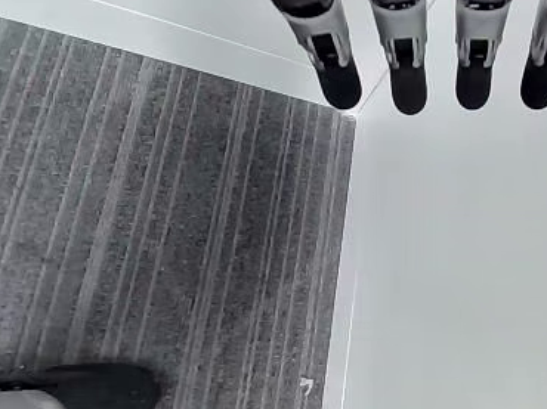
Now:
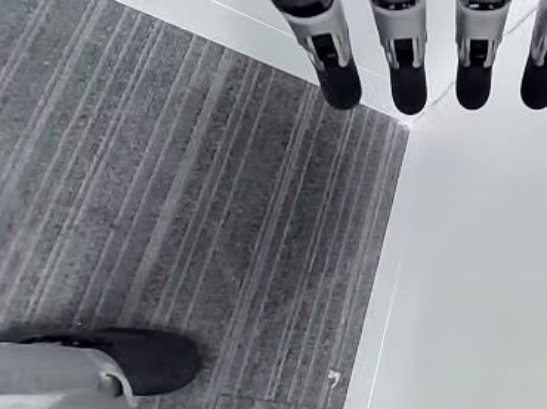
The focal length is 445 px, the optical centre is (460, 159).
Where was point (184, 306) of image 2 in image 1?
[133, 334]
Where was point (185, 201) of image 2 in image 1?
[120, 224]
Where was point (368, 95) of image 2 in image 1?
[306, 89]
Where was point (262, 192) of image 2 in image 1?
[204, 204]
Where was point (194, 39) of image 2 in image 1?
[108, 51]
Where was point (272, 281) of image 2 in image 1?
[227, 295]
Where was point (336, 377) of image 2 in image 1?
[309, 384]
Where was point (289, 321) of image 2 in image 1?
[250, 333]
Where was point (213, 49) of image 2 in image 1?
[130, 60]
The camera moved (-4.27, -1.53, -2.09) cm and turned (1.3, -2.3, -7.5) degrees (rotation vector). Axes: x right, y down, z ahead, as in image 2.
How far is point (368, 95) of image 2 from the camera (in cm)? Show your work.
Match in image 1: (306, 89)
Lens distortion: small
Corrected for the turn = (306, 89) rotated by (-1.3, 2.3, 7.5) degrees = (336, 82)
Shift in x = 336 - 368 = -32 px
Pixels from centre = 336 - 460 = -124 px
Depth = (focal length * move right - pixels from centre * move ahead) / shift = (445 * (-4.27) - (-124) * (-2.09)) / (-32) = (-1900.15 - 259.16) / (-32) = -2159.31 / (-32) = 67.5 cm
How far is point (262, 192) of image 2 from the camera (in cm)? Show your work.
Match in image 1: (204, 204)
Lens distortion: small
Corrected for the turn = (204, 204) rotated by (-1.3, 2.3, 7.5) degrees = (223, 181)
Shift in x = 223 - 262 = -39 px
Pixels from centre = 223 - 460 = -237 px
Depth = (focal length * move right - pixels from centre * move ahead) / shift = (445 * (-4.27) - (-237) * (-2.09)) / (-39) = (-1900.15 - 495.33) / (-39) = -2395.48 / (-39) = 61.4 cm
